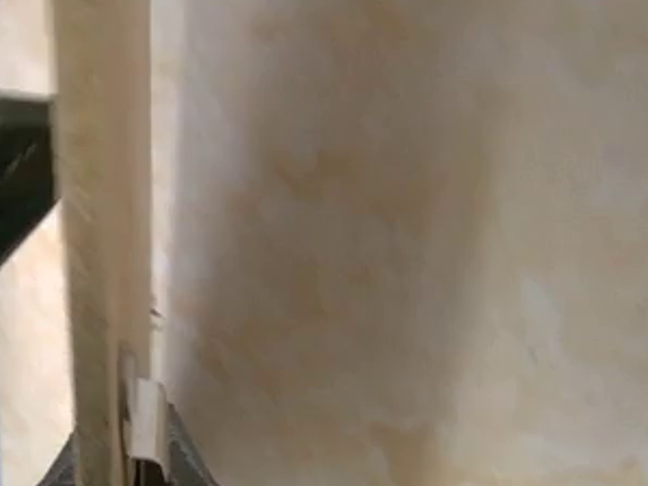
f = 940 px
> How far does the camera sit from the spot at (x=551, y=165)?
29.0 centimeters
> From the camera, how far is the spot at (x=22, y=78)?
49.5 centimeters
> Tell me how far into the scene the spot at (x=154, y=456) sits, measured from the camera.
11.1 centimeters
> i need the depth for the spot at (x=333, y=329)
36.0 centimeters
